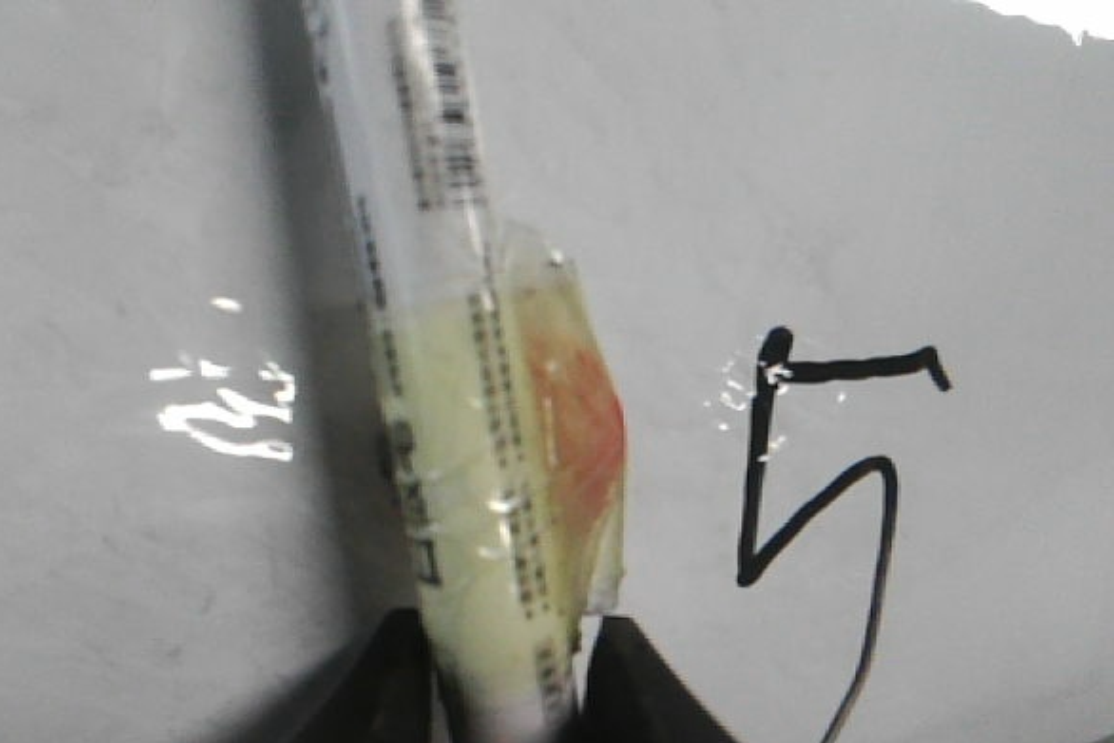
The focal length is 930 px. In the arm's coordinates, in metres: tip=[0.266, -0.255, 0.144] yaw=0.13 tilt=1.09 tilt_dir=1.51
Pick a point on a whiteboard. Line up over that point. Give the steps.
Whiteboard: pixel (107, 631)
Going straight down, the gripper lands at: (503, 684)
Gap right in the picture: about -0.046 m
Gap up in the picture: about -0.006 m (as if seen from straight overhead; perspective puts the point's pixel above the landing spot)
Picture right, in the arm's axes = (cos(yaw), sin(yaw)) = (cos(0.13), sin(0.13)) = (0.992, 0.130)
Picture up, in the arm's axes = (-sin(yaw), cos(yaw)) = (-0.130, 0.992)
Move = gap right * picture right + gap up * picture up = -0.046 * (0.992, 0.130) + (-0.006) * (-0.130, 0.992) = (-0.045, -0.012) m
Goal = tip + move = (0.266, -0.255) + (-0.045, -0.012) = (0.221, -0.267) m
Distance to move = sqrt((-0.045)^2 + (-0.012)^2) = 0.047 m
Lined up already (within 0.02 m)? 0.047 >= 0.02, so no
